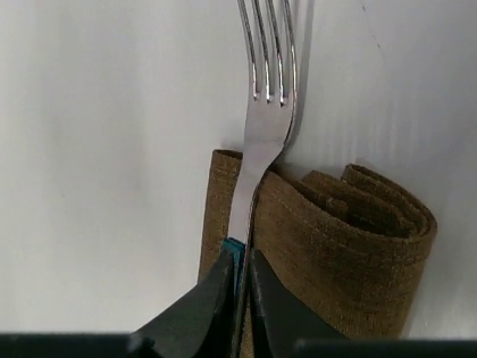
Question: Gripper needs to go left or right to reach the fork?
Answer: right

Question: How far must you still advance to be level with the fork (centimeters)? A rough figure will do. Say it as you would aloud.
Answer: seven centimetres

